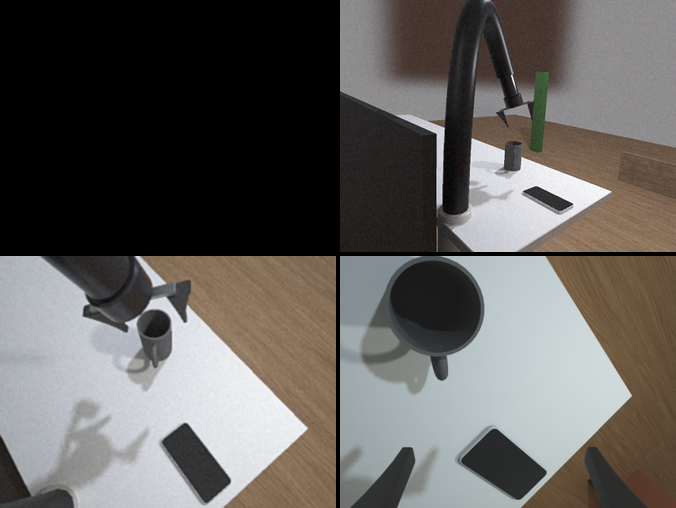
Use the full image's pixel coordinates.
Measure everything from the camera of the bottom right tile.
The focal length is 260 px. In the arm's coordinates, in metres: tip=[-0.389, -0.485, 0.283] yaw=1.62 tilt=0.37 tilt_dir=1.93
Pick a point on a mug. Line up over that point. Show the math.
Mug: pixel (434, 308)
Where the gripper would land: (442, 352)
Offset right in the picture: about -0.004 m
Offset up in the picture: about 0.051 m
Picture right, in the arm's axes = (cos(yaw), sin(yaw)) = (cos(1.62), sin(1.62)) = (-0.049, 0.999)
Picture up, in the arm's axes = (-sin(yaw), cos(yaw)) = (-0.999, -0.049)
Move = offset right * picture right + offset up * picture up = -0.004 * (-0.049, 0.999) + 0.051 * (-0.999, -0.049) = (-0.051, -0.006) m
Target = tip + move = (-0.389, -0.485) + (-0.051, -0.006) = (-0.440, -0.491) m
Distance to move = sqrt((-0.051)^2 + (-0.006)^2) = 0.051 m
Lined up to begin with (within 0.02 m)? 0.051 >= 0.02, so no
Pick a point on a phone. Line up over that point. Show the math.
Phone: pixel (503, 463)
Where the gripper would land: (442, 352)
Offset right in the picture: about 0.076 m
Offset up in the picture: about -0.183 m
Picture right, in the arm's axes = (cos(yaw), sin(yaw)) = (cos(1.62), sin(1.62)) = (-0.049, 0.999)
Picture up, in the arm's axes = (-sin(yaw), cos(yaw)) = (-0.999, -0.049)
Move = offset right * picture right + offset up * picture up = 0.076 * (-0.049, 0.999) + (-0.183) * (-0.999, -0.049) = (0.179, 0.085) m
Target = tip + move = (-0.389, -0.485) + (0.179, 0.085) = (-0.210, -0.400) m
Distance to move = sqrt(0.179^2 + 0.085^2) = 0.198 m
Lined up to begin with (within 0.02 m)? 0.198 >= 0.02, so no
